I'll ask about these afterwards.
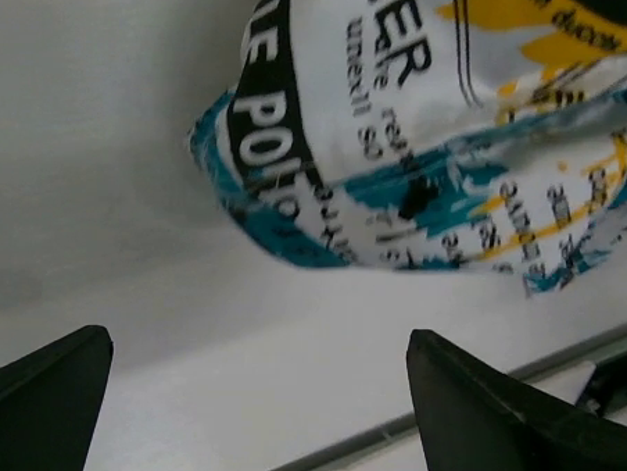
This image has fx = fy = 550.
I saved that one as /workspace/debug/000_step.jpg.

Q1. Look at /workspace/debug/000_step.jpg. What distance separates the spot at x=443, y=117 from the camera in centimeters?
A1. 12.5 cm

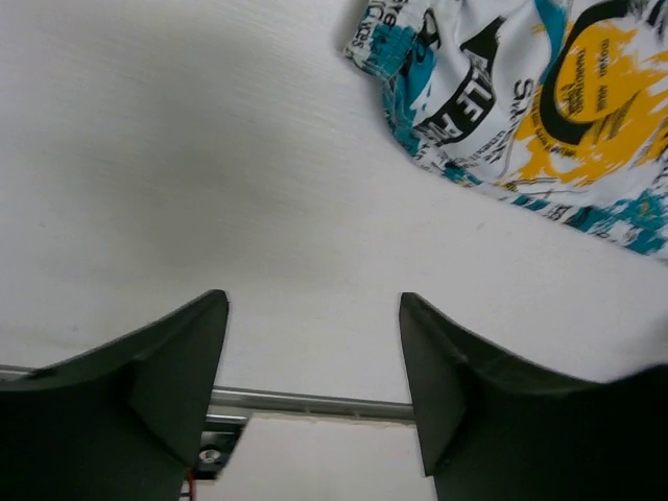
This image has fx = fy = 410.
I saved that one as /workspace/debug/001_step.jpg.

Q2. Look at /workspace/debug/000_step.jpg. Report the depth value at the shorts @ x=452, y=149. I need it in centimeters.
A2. 13.2 cm

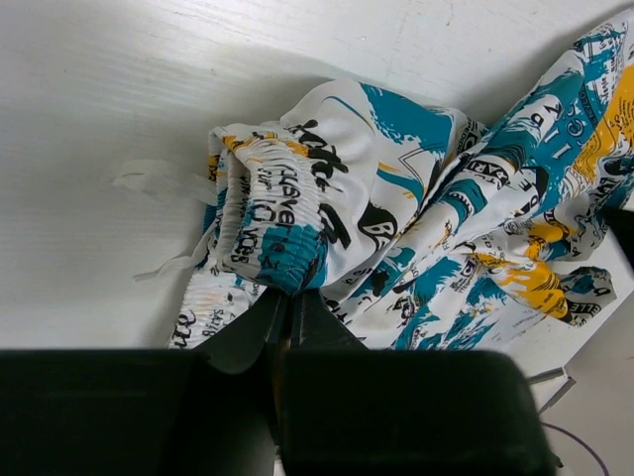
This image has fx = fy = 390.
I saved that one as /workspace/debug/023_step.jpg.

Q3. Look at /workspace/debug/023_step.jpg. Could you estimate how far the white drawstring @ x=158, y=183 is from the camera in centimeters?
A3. 20.9 cm

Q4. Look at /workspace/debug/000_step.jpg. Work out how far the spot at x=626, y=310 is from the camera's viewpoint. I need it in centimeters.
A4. 44.3 cm

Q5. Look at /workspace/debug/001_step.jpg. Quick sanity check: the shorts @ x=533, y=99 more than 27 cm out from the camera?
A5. no

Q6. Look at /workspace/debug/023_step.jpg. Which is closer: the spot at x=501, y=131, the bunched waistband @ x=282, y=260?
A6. the bunched waistband @ x=282, y=260

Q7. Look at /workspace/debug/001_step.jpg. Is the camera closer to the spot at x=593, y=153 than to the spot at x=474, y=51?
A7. no

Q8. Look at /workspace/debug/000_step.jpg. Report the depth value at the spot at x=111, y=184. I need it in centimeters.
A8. 18.1 cm

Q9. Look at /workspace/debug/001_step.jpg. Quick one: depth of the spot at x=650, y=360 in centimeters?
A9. 43.9 cm

